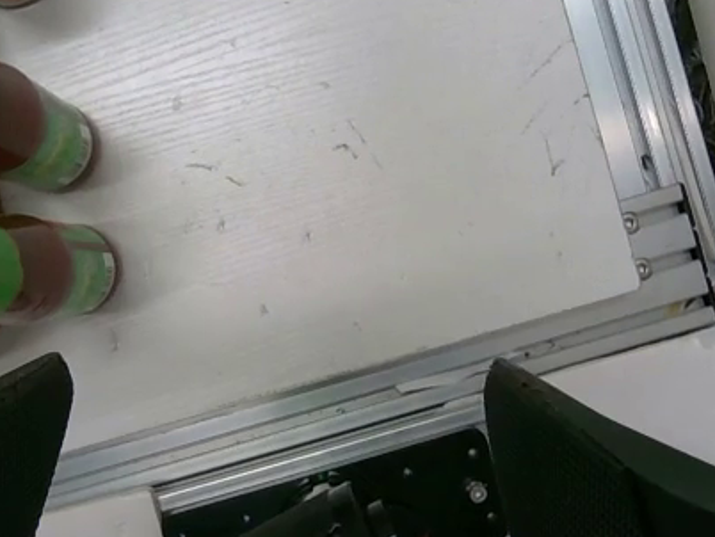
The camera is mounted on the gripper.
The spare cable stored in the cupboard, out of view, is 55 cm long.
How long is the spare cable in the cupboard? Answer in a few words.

55 cm

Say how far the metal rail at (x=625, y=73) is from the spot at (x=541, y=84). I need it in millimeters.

63 millimeters

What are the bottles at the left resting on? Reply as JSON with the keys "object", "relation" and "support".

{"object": "bottles", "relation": "on", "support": "pale tabletop"}

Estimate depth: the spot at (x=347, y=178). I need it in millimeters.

412 millimeters

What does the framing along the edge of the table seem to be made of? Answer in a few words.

Metal, probably aluminium

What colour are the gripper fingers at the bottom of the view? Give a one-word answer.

Black

